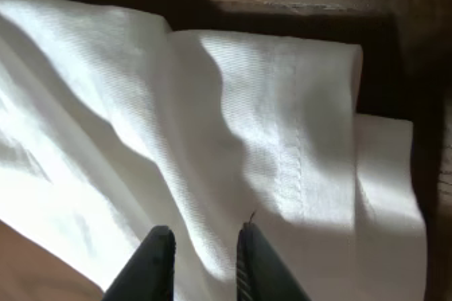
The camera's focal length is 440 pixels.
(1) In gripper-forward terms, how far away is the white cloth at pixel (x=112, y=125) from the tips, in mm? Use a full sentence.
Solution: Measured along the approach axis, the fingertips are short of the white cloth at pixel (x=112, y=125) by 57 millimeters.
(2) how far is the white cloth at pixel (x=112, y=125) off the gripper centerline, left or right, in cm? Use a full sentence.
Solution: Laterally, the white cloth at pixel (x=112, y=125) lies away from the gripper tips by 3.1 centimeters left.
